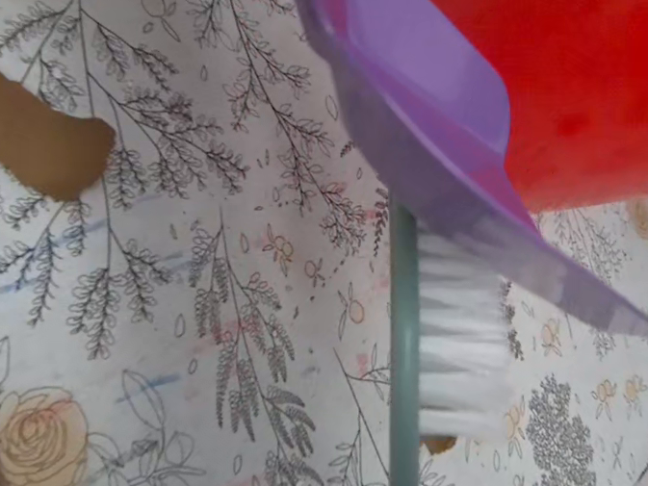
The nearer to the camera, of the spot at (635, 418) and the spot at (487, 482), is the spot at (487, 482).
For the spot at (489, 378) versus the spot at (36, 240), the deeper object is the spot at (36, 240).
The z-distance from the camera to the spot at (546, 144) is 275 mm.
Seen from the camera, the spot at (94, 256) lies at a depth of 212 mm.
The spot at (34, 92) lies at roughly 209 mm from the camera.
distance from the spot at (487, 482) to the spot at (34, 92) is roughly 242 mm
